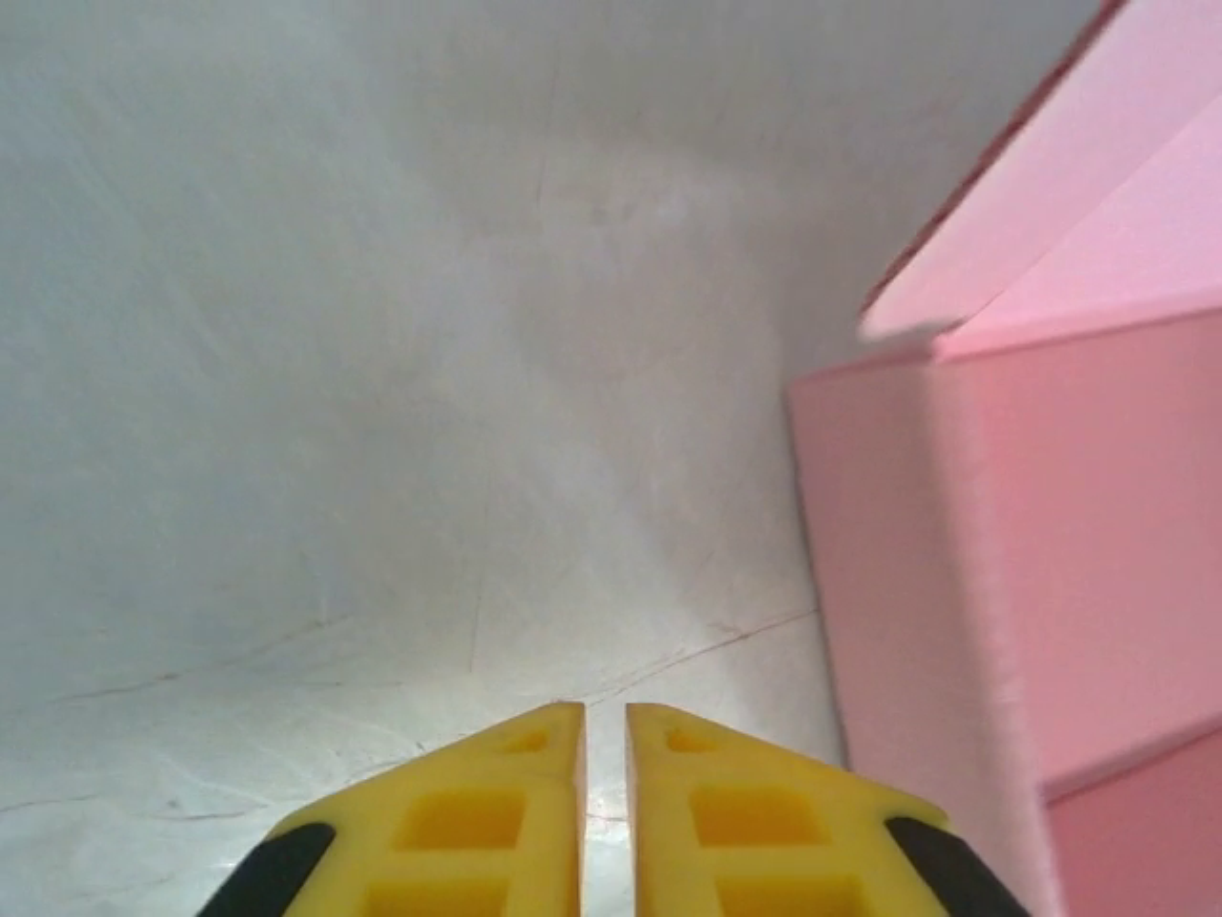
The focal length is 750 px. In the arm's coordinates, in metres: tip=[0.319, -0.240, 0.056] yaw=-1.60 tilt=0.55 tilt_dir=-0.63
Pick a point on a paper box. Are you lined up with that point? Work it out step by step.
Paper box: pixel (1012, 472)
Where the gripper would land: (533, 664)
Offset right in the image ~ 0.102 m
Offset up in the image ~ 0.031 m
Image right, in the arm's axes = (cos(yaw), sin(yaw)) = (cos(-1.60), sin(-1.60)) = (-0.029, -1.000)
Image up, in the arm's axes = (-sin(yaw), cos(yaw)) = (1.000, -0.029)
Move = offset right * image right + offset up * image up = 0.102 * (-0.029, -1.000) + 0.031 * (1.000, -0.029) = (0.028, -0.103) m
Goal = tip + move = (0.319, -0.240) + (0.028, -0.103) = (0.347, -0.343) m
Distance to move = sqrt(0.028**2 + (-0.103)**2) = 0.107 m
Lined up (within 0.02 m)? 0.107 >= 0.02, so no
